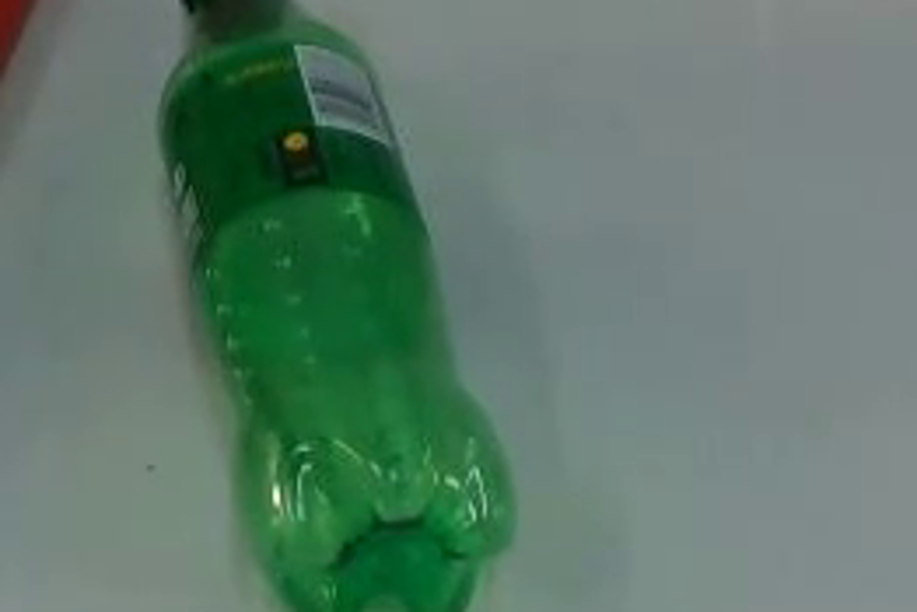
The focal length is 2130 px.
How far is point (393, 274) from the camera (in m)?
0.502
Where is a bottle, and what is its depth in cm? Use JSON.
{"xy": [372, 470], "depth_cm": 46.6}
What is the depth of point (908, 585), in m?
0.500
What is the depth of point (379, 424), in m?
0.472
